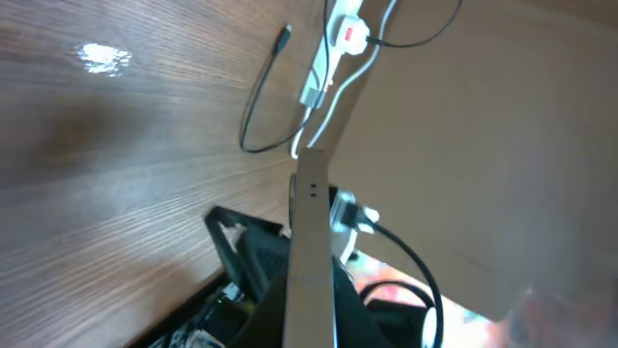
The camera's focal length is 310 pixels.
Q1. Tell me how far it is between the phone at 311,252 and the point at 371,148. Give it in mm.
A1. roughly 845 millimeters

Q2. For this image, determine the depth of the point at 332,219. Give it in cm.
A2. roughly 27.0 centimeters

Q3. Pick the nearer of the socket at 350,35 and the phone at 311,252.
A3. the phone

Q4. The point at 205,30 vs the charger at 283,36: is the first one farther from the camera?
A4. no

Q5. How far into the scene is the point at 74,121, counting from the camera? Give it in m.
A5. roughly 0.195 meters

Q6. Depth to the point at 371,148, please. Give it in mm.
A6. roughly 900 millimeters

